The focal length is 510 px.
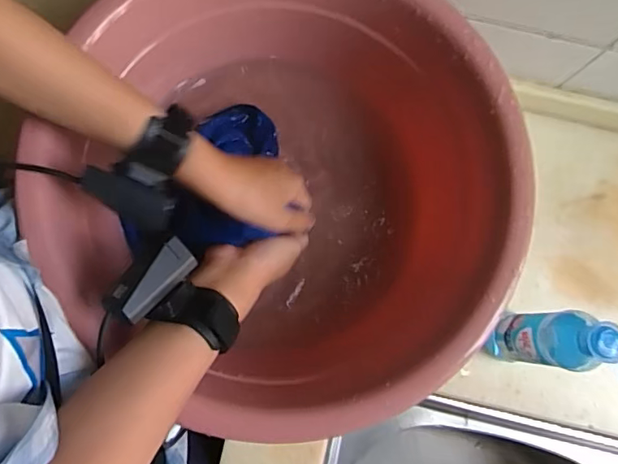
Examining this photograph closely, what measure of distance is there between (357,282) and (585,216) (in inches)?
11.44

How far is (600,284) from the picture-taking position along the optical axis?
605 mm

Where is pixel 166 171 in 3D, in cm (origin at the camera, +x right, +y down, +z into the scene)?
(-10.9, -4.7, 38.3)

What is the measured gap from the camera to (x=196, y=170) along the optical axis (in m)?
0.382

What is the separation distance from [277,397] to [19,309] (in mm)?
207

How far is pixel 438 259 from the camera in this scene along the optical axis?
0.512 metres

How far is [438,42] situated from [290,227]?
0.205 meters

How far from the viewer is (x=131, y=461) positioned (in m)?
0.295

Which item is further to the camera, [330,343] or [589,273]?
[589,273]

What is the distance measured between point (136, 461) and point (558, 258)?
50.1 cm

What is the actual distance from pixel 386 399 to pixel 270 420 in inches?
3.44

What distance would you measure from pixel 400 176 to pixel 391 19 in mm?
156

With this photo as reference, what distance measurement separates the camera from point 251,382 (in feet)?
1.417

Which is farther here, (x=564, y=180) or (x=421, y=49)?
(x=564, y=180)

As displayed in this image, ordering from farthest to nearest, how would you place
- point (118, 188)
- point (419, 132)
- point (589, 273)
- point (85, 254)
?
point (589, 273) > point (419, 132) > point (85, 254) > point (118, 188)

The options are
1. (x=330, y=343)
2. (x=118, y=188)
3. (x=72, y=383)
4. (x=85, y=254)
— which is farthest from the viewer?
(x=330, y=343)

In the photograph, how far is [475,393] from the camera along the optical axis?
1.869 feet

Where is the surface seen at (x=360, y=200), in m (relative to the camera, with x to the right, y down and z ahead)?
(0.054, -0.034, 0.548)

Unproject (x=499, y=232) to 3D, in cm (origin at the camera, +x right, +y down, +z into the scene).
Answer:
(15.2, 0.0, 42.8)

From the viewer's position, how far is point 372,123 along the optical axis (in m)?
0.552

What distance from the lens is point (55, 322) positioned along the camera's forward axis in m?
0.352

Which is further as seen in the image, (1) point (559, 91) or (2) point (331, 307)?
(1) point (559, 91)

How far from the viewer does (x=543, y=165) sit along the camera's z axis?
607 mm
